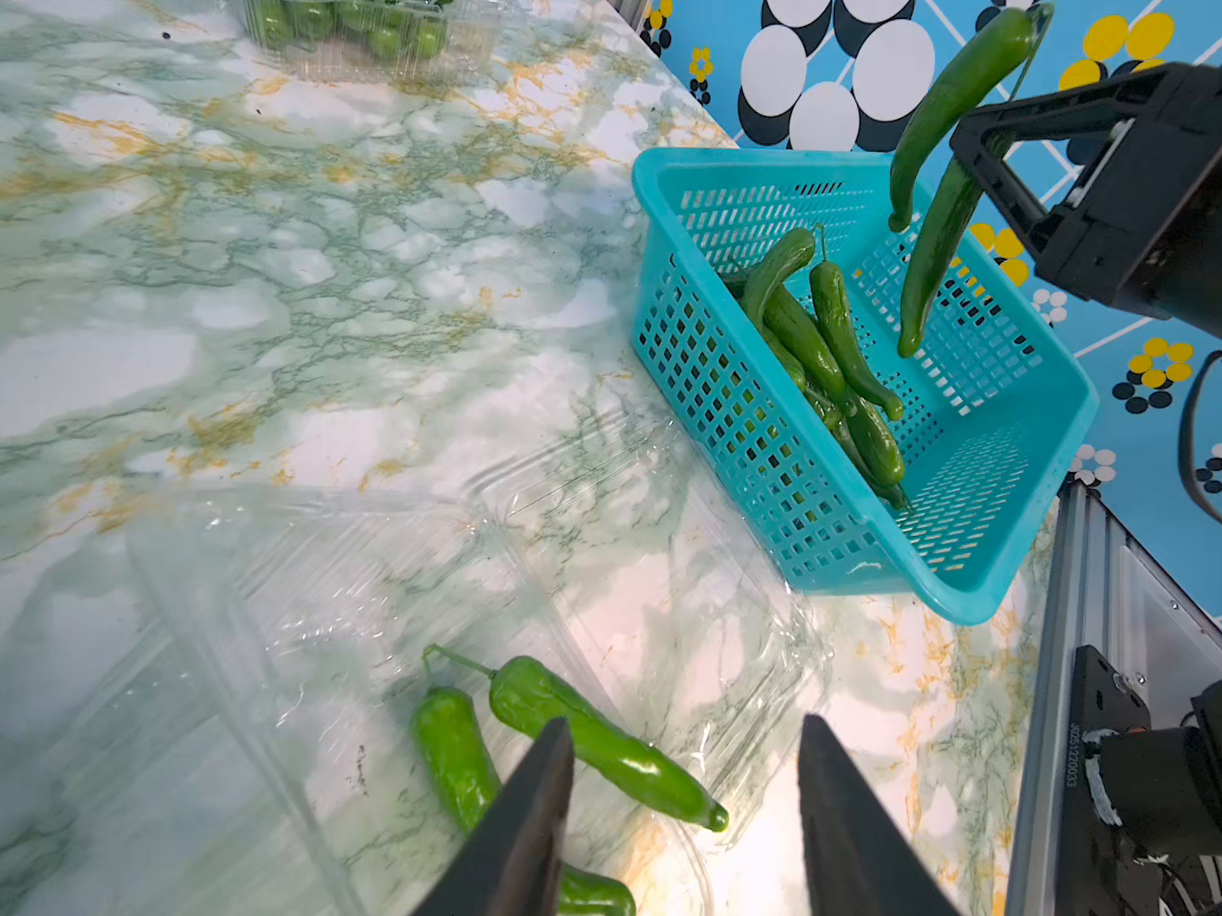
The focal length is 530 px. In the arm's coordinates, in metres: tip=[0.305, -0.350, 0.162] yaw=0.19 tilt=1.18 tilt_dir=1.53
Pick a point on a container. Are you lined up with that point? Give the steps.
Container: pixel (337, 41)
Where the gripper would land, going straight down: (491, 810)
Offset right in the picture ≈ -0.179 m
Offset up in the picture ≈ 0.372 m
Picture right, in the arm's axes = (cos(yaw), sin(yaw)) = (cos(0.19), sin(0.19)) = (0.982, 0.189)
Picture up, in the arm's axes = (-sin(yaw), cos(yaw)) = (-0.189, 0.982)
Move = offset right * picture right + offset up * picture up = -0.179 * (0.982, 0.189) + 0.372 * (-0.189, 0.982) = (-0.246, 0.331) m
Goal = tip + move = (0.305, -0.350) + (-0.246, 0.331) = (0.059, -0.019) m
Length of the move = sqrt((-0.246)^2 + 0.331^2) = 0.412 m
Lined up (within 0.02 m)? 0.412 >= 0.02, so no
